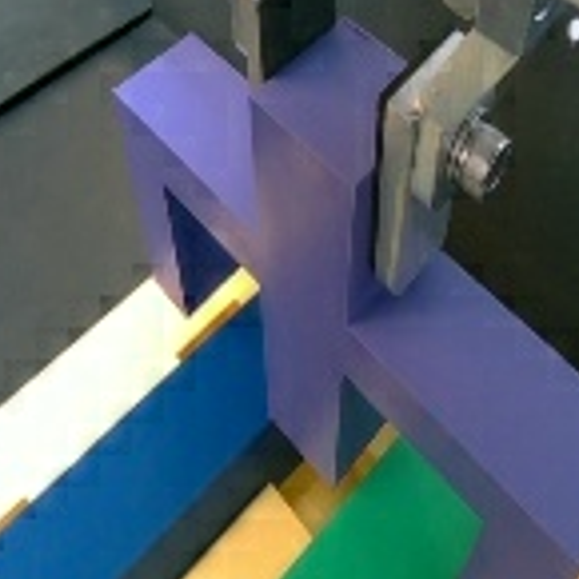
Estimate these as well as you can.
Taking depth into account, what's the distance between the point at (133, 117) and the point at (333, 285)?
a) 0.056 m
b) 0.082 m
Answer:
b) 0.082 m
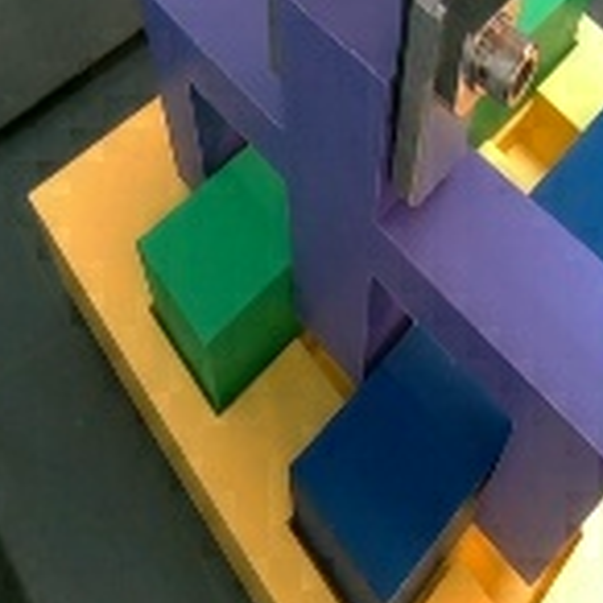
Taking depth into account, what's the distance between the point at (344, 92) and the point at (303, 576)?
a) 0.242 m
b) 0.112 m
c) 0.024 m
d) 0.052 m
Answer:
b) 0.112 m
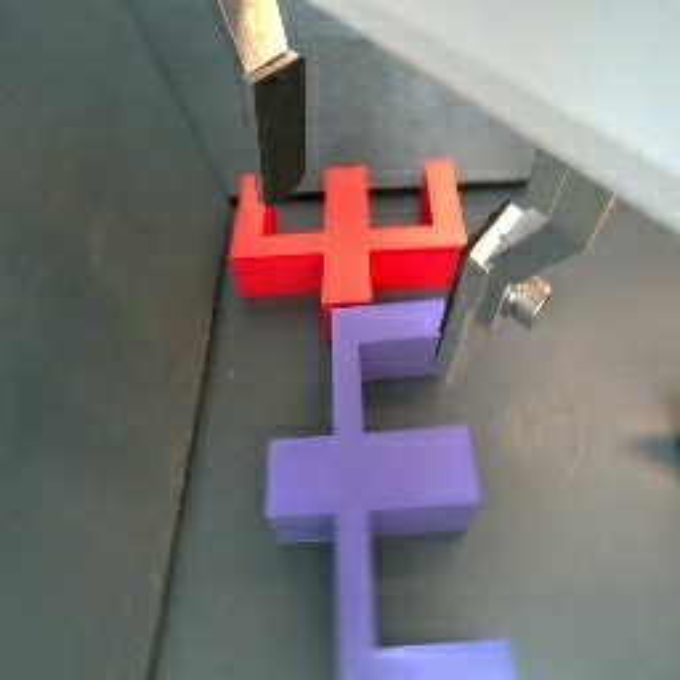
Taking depth into account, what's the distance between the point at (673, 280) and the point at (506, 365)?
a) 0.133 m
b) 0.275 m
Answer:
a) 0.133 m
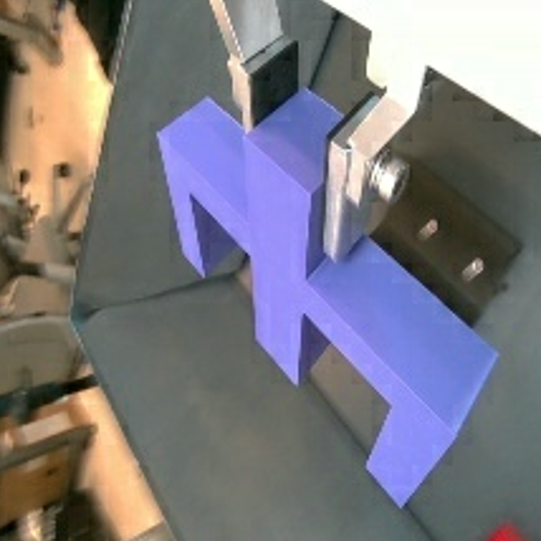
Taking depth into account, what's the distance between the point at (425, 142) and the point at (289, 117)?
a) 0.082 m
b) 0.157 m
c) 0.301 m
d) 0.043 m
Answer:
c) 0.301 m
